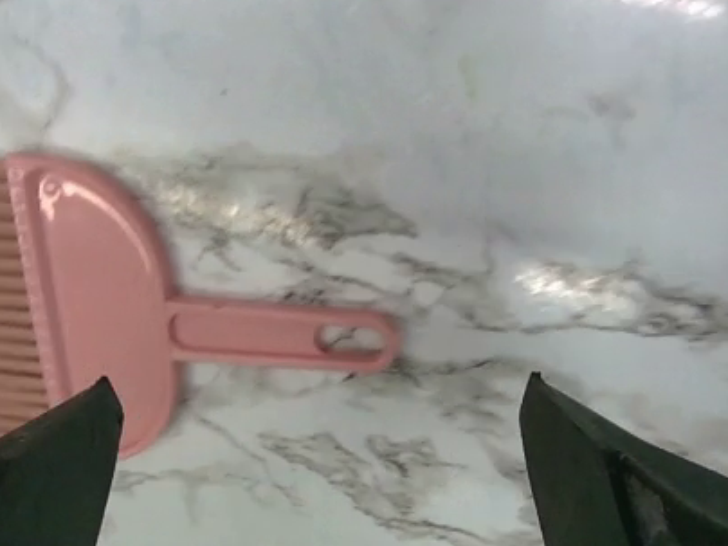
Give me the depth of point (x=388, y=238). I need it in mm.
230mm
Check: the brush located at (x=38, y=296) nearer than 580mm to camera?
yes
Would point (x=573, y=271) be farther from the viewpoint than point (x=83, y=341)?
no
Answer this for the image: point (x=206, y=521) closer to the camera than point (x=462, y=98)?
no
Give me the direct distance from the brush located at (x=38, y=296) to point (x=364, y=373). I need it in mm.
125mm
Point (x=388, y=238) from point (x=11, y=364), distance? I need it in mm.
160mm
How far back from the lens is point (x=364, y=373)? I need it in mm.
247mm
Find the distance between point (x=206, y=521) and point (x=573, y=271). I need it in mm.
175mm
